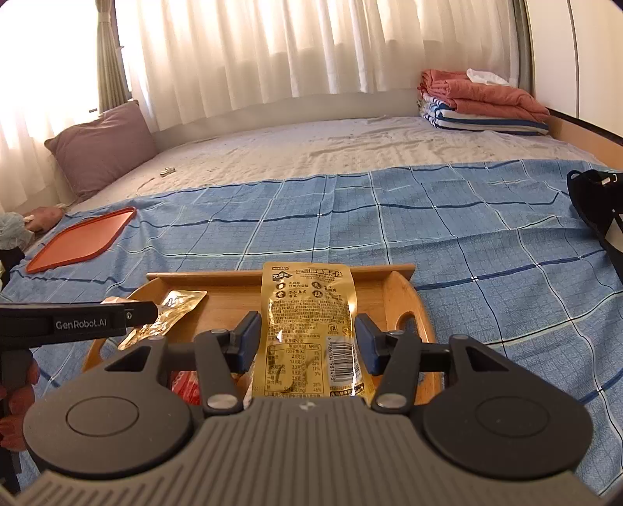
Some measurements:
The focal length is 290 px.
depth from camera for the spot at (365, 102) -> 132.7 centimeters
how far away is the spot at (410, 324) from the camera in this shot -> 27.4 centimeters
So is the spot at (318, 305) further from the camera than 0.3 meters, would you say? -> nope
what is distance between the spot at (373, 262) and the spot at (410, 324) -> 12.9 centimeters
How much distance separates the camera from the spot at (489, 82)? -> 95.2 centimeters
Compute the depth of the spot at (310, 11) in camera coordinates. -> 106.1 centimeters
